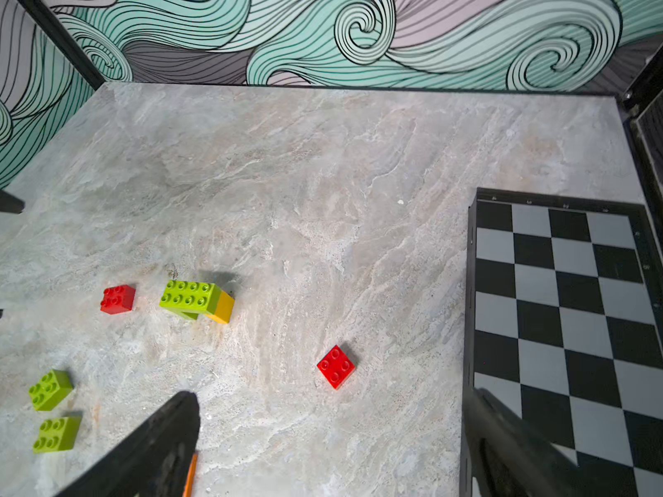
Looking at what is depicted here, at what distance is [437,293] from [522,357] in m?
0.103

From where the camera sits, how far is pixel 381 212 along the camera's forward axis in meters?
0.419

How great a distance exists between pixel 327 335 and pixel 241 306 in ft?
0.407

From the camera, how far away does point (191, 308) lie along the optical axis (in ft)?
1.067

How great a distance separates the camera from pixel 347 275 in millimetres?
378

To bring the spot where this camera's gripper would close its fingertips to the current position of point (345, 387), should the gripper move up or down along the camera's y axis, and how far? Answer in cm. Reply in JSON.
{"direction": "down", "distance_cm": 9.6}

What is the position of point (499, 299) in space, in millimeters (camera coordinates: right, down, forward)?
(182, 52, 307)

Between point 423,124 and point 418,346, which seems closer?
point 418,346

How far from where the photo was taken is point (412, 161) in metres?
0.460

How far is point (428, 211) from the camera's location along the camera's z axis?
0.411 m

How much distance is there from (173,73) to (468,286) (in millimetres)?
783

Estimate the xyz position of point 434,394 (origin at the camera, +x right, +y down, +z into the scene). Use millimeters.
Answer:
(109, 145, 301)

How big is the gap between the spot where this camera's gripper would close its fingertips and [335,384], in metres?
0.226

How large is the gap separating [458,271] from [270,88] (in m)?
0.505

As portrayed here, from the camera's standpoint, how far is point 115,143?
0.567m

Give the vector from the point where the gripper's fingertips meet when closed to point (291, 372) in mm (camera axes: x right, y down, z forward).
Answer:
(-46, 87, 237)

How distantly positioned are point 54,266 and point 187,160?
0.875ft

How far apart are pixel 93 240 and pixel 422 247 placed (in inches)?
20.91

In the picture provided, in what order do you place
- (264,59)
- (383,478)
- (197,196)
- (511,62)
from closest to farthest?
1. (383,478)
2. (197,196)
3. (511,62)
4. (264,59)

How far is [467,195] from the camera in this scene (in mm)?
417

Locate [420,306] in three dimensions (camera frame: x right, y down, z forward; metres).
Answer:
(0.110, 0.067, 0.347)

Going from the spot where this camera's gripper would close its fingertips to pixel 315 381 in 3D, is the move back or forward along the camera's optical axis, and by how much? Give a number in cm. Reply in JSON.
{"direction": "forward", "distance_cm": 22.7}

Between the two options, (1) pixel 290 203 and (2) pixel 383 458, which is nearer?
(2) pixel 383 458

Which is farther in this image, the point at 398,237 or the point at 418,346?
the point at 398,237

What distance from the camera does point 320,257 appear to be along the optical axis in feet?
1.303

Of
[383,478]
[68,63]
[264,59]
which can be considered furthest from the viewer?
[68,63]

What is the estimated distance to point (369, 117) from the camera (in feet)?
1.694
